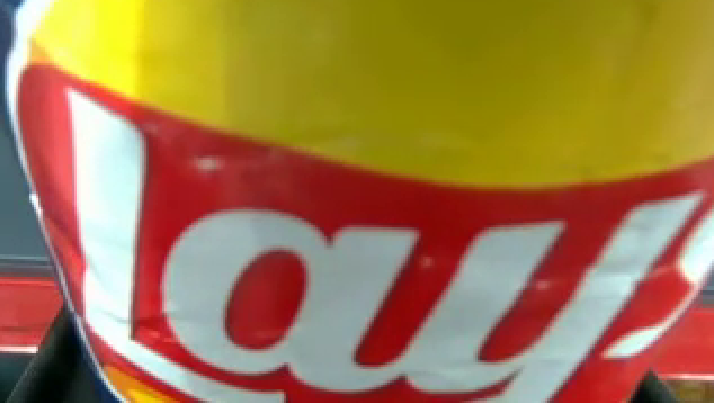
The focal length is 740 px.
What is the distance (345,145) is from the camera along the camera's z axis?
4.5cm

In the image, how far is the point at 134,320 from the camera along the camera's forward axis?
0.057 meters

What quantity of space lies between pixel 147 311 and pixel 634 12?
39mm

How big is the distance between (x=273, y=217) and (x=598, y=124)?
2.1cm

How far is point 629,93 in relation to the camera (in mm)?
45

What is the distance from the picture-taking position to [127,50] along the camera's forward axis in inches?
1.68

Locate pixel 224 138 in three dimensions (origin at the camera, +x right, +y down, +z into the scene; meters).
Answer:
(-0.008, -0.004, 0.045)

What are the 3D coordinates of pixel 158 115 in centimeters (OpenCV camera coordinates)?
(-1.2, -0.5, 4.5)

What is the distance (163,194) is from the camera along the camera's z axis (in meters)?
0.048

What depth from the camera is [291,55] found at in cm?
4.2

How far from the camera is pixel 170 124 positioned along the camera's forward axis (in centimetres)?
4.5

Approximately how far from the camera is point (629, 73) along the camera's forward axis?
0.145 feet

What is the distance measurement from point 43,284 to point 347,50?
1.114ft

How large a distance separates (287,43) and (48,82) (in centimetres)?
1.7

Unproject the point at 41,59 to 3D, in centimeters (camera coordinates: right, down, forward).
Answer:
(-2.0, -0.9, 4.5)

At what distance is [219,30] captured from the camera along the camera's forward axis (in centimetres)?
4.1
